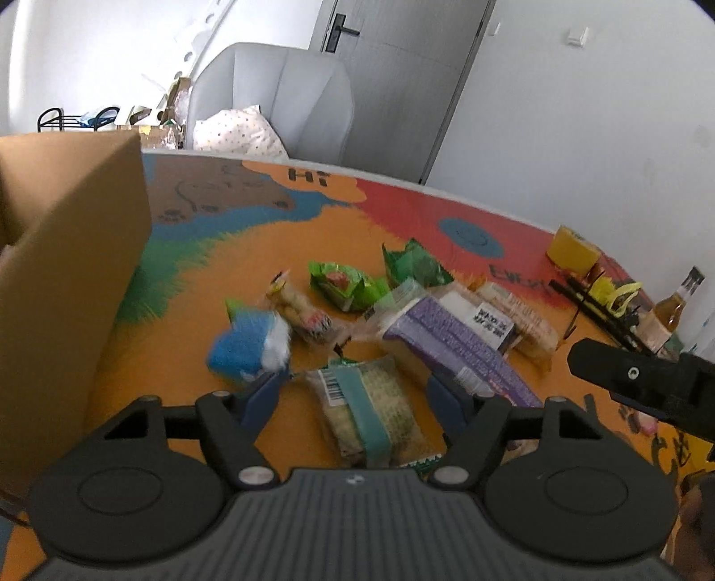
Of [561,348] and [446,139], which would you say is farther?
[446,139]

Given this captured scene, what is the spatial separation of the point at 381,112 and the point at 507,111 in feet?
2.456

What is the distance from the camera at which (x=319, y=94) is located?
2.697 feet

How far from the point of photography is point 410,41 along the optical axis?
4.531ft

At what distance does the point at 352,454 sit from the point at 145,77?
1774 mm

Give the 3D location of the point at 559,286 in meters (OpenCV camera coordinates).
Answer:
(0.251, -0.016, 0.352)

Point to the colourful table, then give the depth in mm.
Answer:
(250,250), 262 mm

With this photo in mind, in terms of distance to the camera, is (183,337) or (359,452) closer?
(359,452)

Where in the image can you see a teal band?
(368, 407)

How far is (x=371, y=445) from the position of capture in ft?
0.462

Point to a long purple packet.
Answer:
(452, 344)

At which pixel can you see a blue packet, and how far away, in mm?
(245, 348), 152 mm

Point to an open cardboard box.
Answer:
(66, 268)

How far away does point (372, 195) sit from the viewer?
41.0cm

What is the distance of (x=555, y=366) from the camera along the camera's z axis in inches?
10.18

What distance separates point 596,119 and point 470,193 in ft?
2.618

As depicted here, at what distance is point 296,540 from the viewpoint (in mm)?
43

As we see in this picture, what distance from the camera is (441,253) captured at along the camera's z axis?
1.135 ft

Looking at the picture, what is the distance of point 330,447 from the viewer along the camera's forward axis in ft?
0.513

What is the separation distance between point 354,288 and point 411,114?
1.834 meters

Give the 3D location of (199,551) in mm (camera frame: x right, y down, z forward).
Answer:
(-24, 40, 37)

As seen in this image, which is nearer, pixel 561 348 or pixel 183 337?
pixel 183 337
